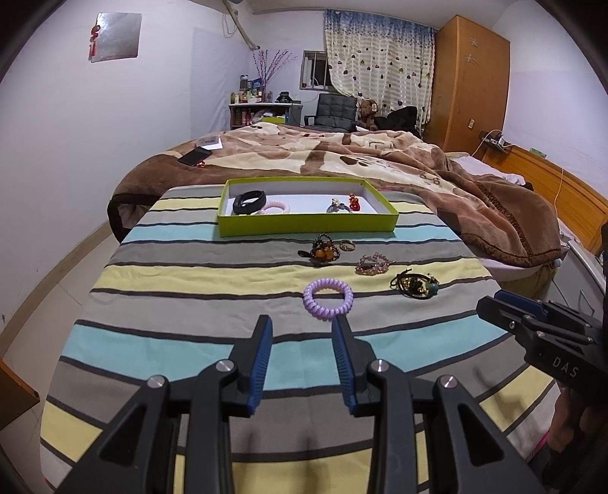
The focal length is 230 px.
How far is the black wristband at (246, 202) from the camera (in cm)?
37.5
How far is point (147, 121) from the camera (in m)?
1.18
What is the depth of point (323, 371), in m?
0.17
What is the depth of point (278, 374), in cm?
16.9
